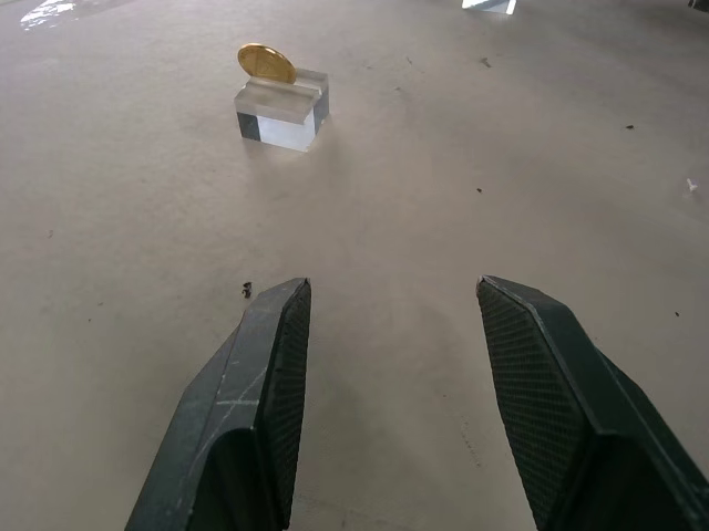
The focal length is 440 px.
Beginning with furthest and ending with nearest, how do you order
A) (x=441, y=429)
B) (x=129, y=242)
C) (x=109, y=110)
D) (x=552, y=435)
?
(x=109, y=110), (x=129, y=242), (x=441, y=429), (x=552, y=435)

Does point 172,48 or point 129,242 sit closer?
point 129,242

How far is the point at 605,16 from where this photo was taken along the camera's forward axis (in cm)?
25.9

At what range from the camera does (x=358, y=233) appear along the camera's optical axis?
0.155 m

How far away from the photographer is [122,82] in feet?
0.654

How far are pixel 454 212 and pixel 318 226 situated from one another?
5.1 centimetres

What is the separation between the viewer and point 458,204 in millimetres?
166

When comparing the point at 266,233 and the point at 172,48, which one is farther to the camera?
the point at 172,48

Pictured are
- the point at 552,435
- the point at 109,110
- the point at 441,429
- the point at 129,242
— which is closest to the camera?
the point at 552,435

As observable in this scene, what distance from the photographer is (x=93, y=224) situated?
152 millimetres

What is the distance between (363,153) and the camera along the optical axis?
7.08 inches

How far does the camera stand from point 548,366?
0.223 feet

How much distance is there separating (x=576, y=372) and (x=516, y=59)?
0.212 m

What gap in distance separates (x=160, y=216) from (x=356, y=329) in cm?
8.2

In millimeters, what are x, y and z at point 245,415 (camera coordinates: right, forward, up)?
(-15, 60, -20)

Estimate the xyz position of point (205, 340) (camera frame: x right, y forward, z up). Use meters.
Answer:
(-0.044, 0.128, -0.021)

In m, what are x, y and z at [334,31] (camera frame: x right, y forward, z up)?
(-0.011, 0.234, 0.128)

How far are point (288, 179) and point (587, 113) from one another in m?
0.144

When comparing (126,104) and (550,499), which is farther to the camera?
(126,104)

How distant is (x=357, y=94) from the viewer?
0.665 ft

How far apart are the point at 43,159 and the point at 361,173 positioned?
0.124 meters

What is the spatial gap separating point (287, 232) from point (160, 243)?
4.3 cm

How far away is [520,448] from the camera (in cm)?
8.1
